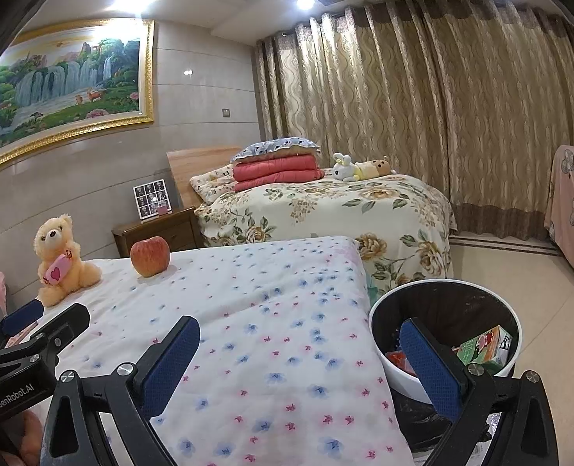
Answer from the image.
Question: Next: the trash bin seen at (x=445, y=293) or the green carton seen at (x=484, y=345), which is closer to the camera?
Answer: Should be the green carton.

Question: Which of these two is further from the camera: the surface at (x=381, y=103), the surface at (x=278, y=93)?
Answer: The surface at (x=278, y=93), by depth.

Question: Give me the range from the camera to the surface at (x=252, y=190).
Answer: The depth is 1.42 metres.

Question: Quick check: how far is the green carton seen at (x=484, y=345) from the trash bin seen at (x=445, y=293)?
Answer: Somewhere around 0.12 metres.

Question: which one closer to camera, the surface at (x=274, y=332) or the surface at (x=177, y=125)?
Answer: That's the surface at (x=274, y=332).

Question: Estimate the distance from the camera to the surface at (x=480, y=176).
Answer: The depth is 1.40 metres.

Question: I want to know how far the surface at (x=177, y=125) is from the surface at (x=381, y=103).
Answer: approx 1.72 metres

